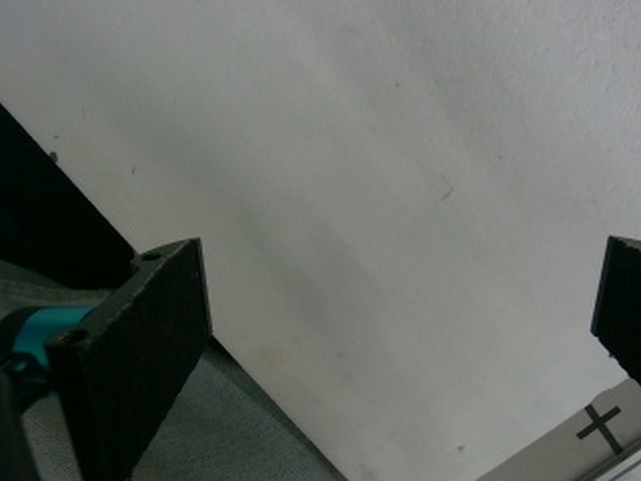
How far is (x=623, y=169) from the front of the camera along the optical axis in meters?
0.139

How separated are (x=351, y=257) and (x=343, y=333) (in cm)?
2.7

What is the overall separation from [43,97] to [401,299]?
5.11 inches

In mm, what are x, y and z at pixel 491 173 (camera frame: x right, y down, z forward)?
(57, -22, 140)

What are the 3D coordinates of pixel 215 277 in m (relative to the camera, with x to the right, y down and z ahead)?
(-0.035, 0.012, 0.148)

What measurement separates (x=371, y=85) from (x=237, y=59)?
4.2cm

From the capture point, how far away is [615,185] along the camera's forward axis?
14.0 centimetres

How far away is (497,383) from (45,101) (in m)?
0.176

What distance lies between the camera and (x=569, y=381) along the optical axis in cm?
15.2

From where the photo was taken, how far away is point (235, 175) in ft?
0.465

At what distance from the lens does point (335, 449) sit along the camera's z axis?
15.8 cm

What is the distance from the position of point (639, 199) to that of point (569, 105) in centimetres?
4.1

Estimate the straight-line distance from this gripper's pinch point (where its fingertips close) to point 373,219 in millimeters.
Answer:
36

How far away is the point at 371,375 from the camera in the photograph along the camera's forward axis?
15.3 cm

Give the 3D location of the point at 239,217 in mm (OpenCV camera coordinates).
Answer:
(-26, -7, 144)

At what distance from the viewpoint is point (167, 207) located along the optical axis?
144mm

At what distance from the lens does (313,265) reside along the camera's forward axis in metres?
0.147

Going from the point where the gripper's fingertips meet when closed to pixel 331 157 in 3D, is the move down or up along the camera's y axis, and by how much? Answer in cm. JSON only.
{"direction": "up", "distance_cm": 3.5}

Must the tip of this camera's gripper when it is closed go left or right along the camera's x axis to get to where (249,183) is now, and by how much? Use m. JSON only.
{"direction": "left", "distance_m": 0.040}

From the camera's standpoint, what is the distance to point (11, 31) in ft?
0.445

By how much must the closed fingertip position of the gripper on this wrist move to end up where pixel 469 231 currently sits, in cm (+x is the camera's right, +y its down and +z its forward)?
(3.3, -1.2, 3.2)

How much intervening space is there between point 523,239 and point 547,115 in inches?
1.63
